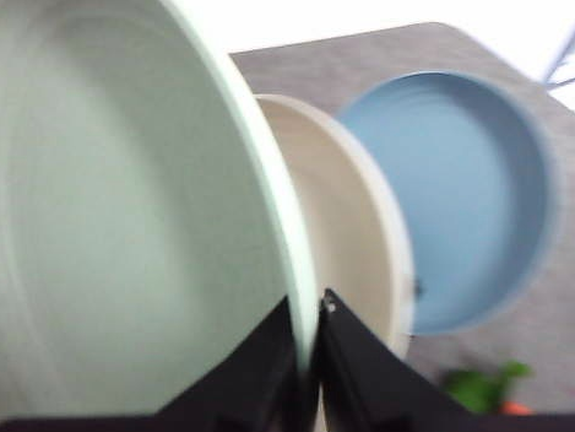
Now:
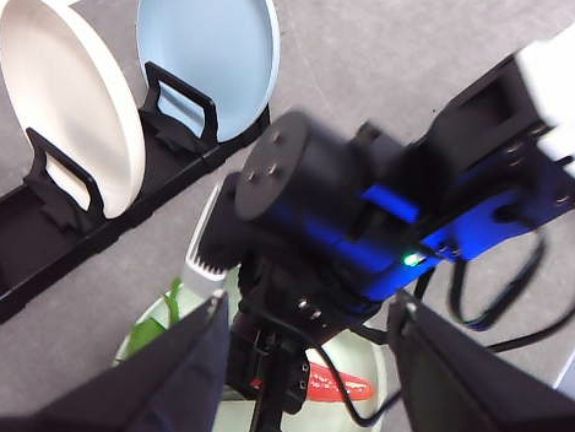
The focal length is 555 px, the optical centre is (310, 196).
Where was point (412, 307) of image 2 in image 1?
on the gripper
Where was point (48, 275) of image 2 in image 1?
out of view
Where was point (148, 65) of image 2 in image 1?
hidden
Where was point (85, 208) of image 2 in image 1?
hidden
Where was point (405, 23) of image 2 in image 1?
[569, 210]
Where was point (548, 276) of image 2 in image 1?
out of view
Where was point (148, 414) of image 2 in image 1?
on the gripper
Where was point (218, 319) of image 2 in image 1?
on the gripper
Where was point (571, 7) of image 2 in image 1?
out of view
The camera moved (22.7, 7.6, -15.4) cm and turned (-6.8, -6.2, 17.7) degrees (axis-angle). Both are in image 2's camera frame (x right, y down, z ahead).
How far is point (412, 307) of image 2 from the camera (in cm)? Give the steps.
In image 1: it moves with the camera, so can't triangulate
Depth ~ 11.8 cm
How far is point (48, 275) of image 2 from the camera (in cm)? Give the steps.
In image 1: out of view, so can't triangulate
Depth ~ 49.4 cm
